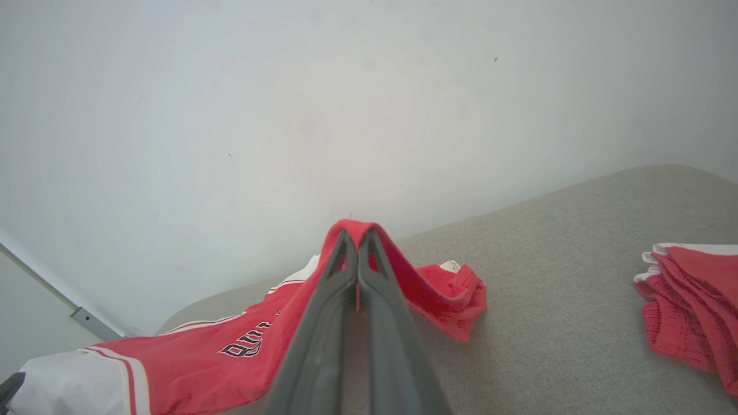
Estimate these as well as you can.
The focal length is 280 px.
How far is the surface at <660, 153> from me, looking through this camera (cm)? 50.8cm.
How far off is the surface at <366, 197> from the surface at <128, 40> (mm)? 549mm.
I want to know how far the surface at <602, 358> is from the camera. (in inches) 8.9in.
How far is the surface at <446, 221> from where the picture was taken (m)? 0.639m.
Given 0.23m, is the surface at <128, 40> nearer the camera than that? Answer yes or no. No.
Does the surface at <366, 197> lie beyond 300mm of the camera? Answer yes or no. Yes.
